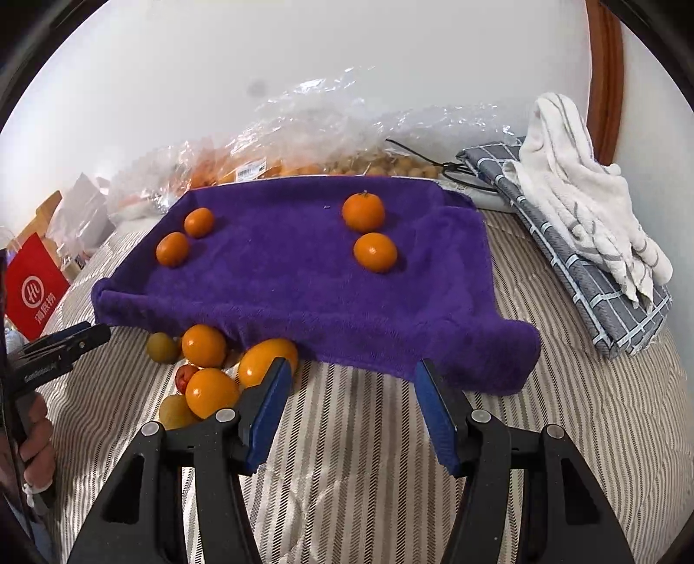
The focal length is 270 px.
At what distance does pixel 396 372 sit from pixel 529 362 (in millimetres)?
85

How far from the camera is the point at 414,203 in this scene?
0.899ft

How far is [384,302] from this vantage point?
0.642ft

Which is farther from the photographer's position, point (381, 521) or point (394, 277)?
point (394, 277)

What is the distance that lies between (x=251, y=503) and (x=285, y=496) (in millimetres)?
21

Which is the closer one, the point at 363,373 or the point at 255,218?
the point at 363,373

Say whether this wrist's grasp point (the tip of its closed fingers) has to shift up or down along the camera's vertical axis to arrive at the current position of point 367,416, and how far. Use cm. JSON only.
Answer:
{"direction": "down", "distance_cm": 3.4}

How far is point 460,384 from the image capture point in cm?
14.8

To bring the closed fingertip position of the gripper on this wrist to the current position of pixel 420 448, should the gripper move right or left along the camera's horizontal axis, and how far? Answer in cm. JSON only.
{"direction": "right", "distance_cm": 3.7}

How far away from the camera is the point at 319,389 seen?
0.158 m

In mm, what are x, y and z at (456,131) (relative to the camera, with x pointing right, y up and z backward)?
(139, 216, -285)

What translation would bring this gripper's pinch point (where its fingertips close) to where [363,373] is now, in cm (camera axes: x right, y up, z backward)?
(0.6, -1.3, -3.5)

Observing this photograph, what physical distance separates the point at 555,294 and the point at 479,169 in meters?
0.181

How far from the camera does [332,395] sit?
155 millimetres

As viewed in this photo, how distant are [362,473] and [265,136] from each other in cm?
43.1

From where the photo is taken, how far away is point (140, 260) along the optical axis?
230 mm

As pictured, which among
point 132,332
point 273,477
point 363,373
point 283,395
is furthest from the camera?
point 132,332

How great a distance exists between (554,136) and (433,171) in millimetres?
180

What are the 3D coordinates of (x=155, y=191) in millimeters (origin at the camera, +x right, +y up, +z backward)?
(-333, 175, -336)

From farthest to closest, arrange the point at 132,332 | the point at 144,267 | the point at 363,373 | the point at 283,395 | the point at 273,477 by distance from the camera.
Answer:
1. the point at 144,267
2. the point at 132,332
3. the point at 363,373
4. the point at 273,477
5. the point at 283,395

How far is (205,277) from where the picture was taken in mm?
230

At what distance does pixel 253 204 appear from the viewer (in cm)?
30.8

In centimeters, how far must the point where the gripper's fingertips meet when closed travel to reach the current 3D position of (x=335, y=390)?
3.8

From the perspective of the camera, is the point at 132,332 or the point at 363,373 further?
the point at 132,332

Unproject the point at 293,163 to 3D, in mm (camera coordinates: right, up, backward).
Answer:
(-83, 187, -343)

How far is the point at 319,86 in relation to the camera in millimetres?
302

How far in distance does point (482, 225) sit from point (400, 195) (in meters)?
0.116
